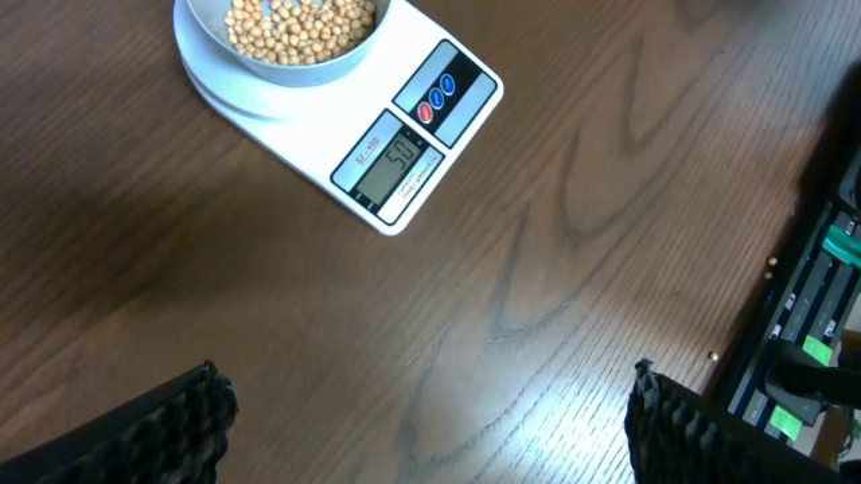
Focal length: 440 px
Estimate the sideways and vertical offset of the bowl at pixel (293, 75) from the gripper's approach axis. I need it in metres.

0.082 meters left and 0.047 meters up.

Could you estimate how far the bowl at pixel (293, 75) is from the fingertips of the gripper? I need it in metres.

0.224 meters.

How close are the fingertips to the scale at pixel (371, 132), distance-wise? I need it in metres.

0.244 meters.

